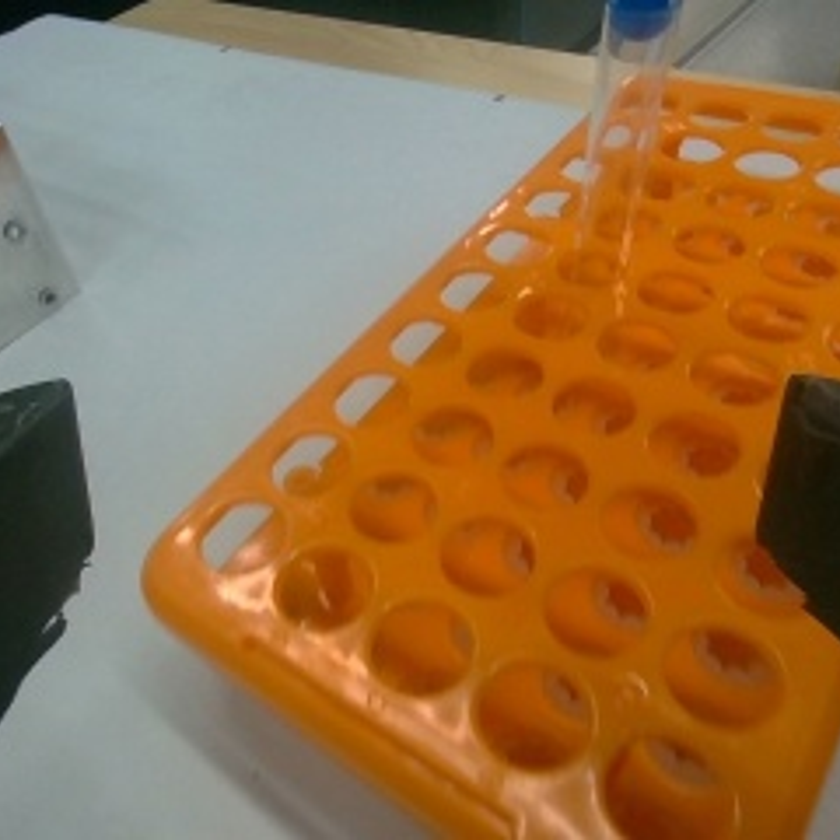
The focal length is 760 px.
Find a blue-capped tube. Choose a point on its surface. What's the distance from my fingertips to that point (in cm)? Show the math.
Where the fingertips would meet: at (430, 464), depth ≈ 11.2 cm
Blue-capped tube: at (621, 78), depth ≈ 15.7 cm
Ahead = object depth - fingertip depth = 15.7 - 11.2 = 4.5 cm
Right of the fingertips ≈ 4.3 cm
Down from the fingertips ≈ -7.7 cm
Straight-line distance = √(ahead² + right² + down²) = √(4.5² + 4.3² + (-7.7)²) = 9.9 cm
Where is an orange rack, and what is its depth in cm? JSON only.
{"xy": [467, 568], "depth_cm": 14.6}
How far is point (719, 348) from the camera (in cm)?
17.4
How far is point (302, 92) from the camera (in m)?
0.415
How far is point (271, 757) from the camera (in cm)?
17.5
